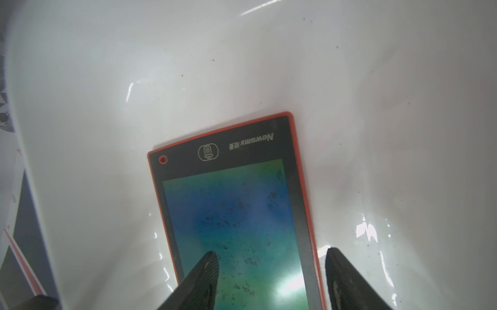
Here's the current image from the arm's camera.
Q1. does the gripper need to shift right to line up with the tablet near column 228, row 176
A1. No

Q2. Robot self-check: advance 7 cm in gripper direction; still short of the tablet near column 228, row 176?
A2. No

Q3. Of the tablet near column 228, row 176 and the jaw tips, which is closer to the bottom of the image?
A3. The jaw tips

